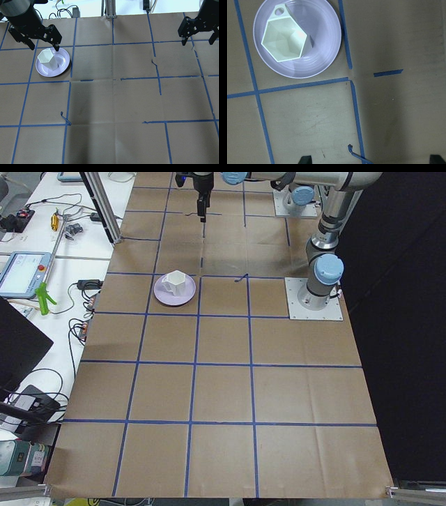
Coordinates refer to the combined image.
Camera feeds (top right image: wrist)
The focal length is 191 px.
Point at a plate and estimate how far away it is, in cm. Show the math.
Position in the image: (322, 38)
Edges: (253, 33), (341, 33)
Size in the image = 341 - 253 = 88 px
True size ~ 20.1 cm
Distance from the camera = focal length * true size / size in the image = 191 * 20.1 / 88 = 43.6 cm
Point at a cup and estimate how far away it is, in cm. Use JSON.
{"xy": [283, 40], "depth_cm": 43.9}
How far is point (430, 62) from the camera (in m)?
0.476
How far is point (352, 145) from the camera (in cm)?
50.8
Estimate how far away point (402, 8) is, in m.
0.454
